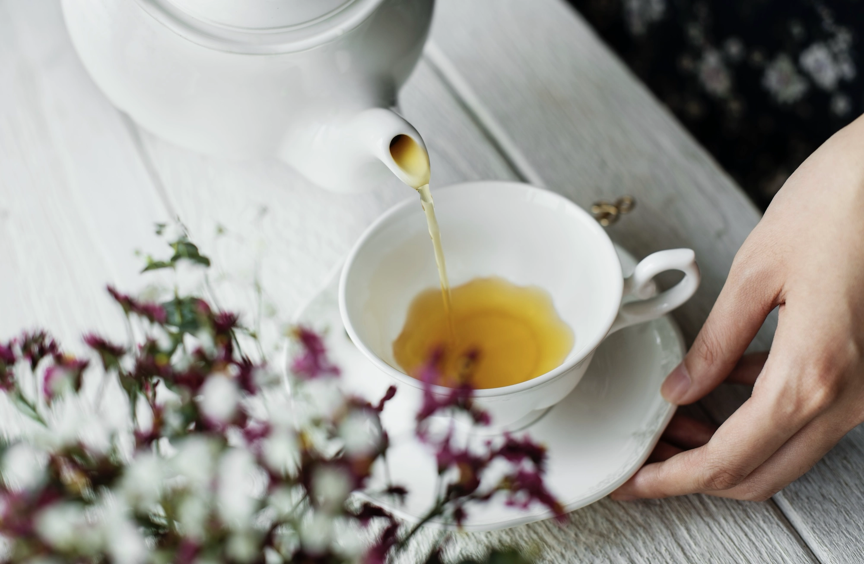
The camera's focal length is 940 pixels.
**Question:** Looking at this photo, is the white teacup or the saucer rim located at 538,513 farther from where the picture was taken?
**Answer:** white teacup

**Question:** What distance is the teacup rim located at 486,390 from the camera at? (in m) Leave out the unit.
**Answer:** 0.304

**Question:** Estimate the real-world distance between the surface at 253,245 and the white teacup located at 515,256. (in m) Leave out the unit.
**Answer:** 0.115

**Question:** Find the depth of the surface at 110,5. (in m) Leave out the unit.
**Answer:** 0.332

